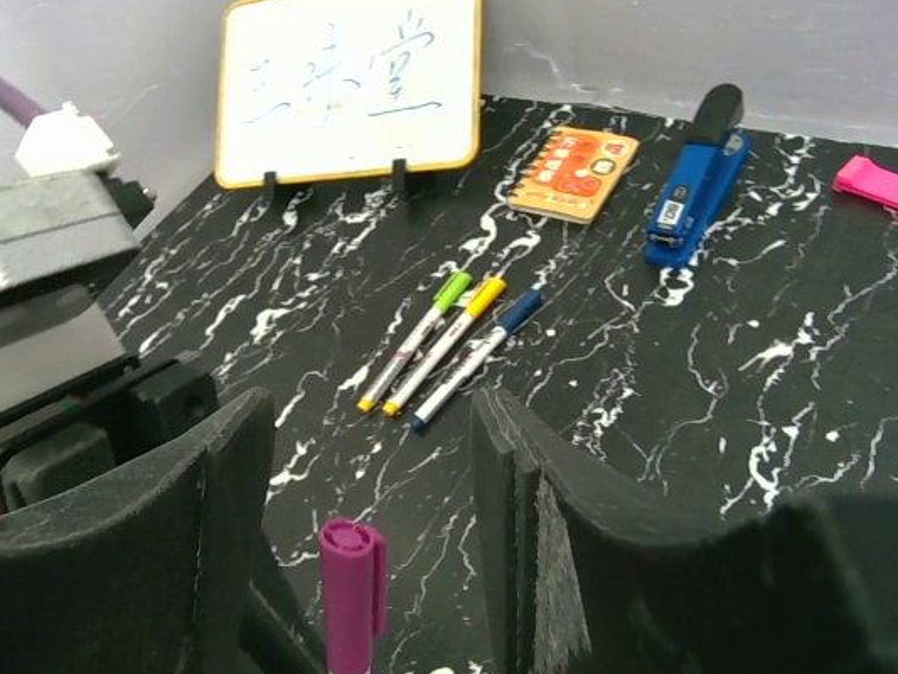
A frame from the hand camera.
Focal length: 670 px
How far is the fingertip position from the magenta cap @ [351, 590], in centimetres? 4.2 cm
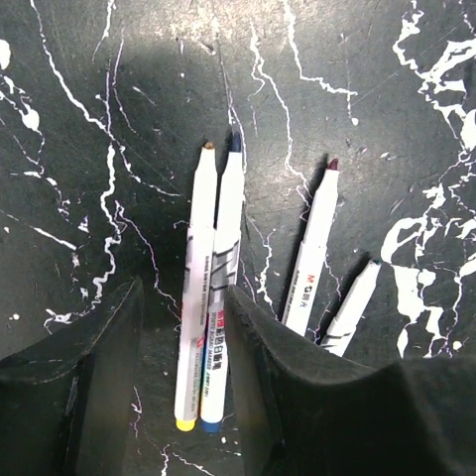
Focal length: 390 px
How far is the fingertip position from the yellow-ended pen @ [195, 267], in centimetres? 1.0 cm
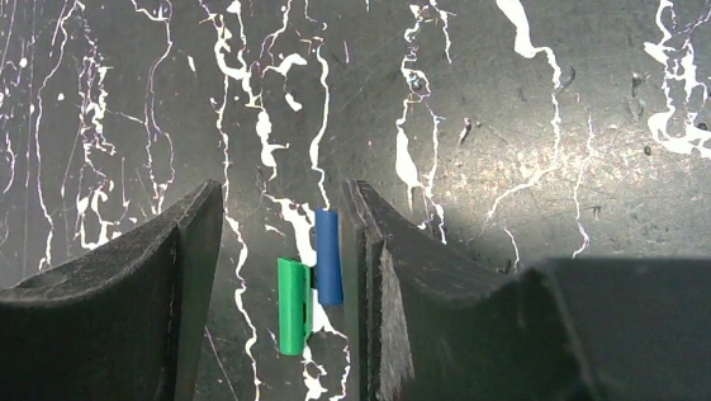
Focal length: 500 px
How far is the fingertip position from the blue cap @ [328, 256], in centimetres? 8.0 cm
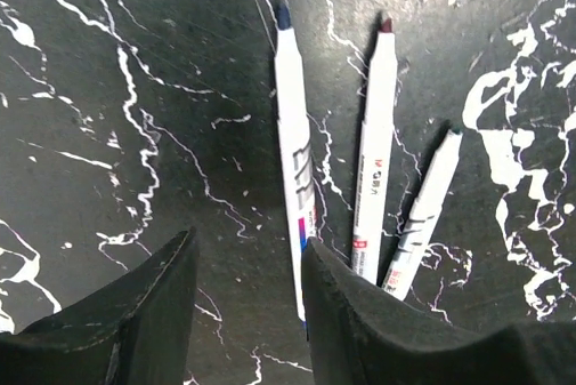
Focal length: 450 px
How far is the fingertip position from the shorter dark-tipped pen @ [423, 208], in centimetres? 6.6 cm
